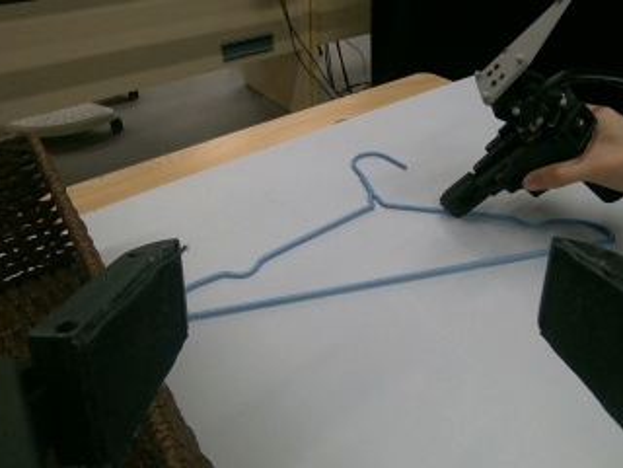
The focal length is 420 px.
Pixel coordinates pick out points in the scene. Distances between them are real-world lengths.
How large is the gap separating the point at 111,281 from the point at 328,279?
0.922 ft

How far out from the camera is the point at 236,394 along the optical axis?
275mm

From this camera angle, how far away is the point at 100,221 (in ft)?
1.353

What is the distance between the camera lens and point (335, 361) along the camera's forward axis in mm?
292

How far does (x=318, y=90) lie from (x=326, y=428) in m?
1.689

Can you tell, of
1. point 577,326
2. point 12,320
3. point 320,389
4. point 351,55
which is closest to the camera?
point 577,326

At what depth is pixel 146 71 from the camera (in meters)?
1.371

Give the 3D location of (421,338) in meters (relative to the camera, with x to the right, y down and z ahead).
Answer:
(0.080, 0.076, 0.305)

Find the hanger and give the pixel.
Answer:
[372, 285]

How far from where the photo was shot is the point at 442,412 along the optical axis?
26.3cm

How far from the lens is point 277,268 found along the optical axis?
36.2 cm

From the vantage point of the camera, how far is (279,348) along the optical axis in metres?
0.301

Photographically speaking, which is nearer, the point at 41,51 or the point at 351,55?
the point at 41,51

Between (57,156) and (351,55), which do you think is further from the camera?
(351,55)

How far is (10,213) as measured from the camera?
0.321 metres

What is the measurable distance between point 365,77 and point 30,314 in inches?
73.97

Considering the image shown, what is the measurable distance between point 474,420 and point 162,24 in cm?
142.8

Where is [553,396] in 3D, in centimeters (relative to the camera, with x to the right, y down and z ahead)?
(15.7, 10.5, 26.8)
